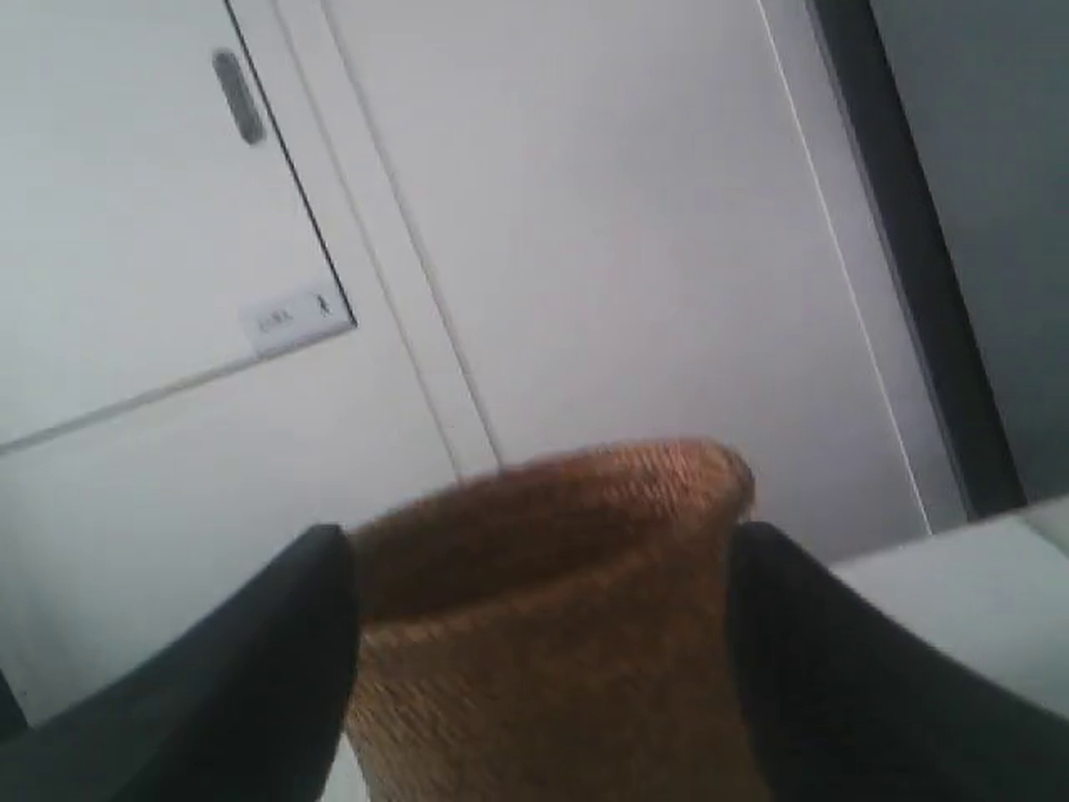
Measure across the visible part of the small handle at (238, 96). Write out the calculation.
True size ≈ 13.3 cm
Edges: (220, 49), (256, 142)
Apparent size = sqrt((256 - 220)^2 + (142 - 49)^2) = 100 px
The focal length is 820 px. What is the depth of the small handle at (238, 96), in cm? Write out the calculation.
Distance from the camera = focal length * true size / apparent size = 820 * 13.3 / 100 = 109.1 cm
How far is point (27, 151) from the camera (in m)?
1.205
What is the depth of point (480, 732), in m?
0.343
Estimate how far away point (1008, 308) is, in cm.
105.0
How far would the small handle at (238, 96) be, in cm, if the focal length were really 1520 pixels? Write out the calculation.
Distance from the camera = focal length * true size / apparent size = 1520 * 13.3 / 100 = 202.2 cm
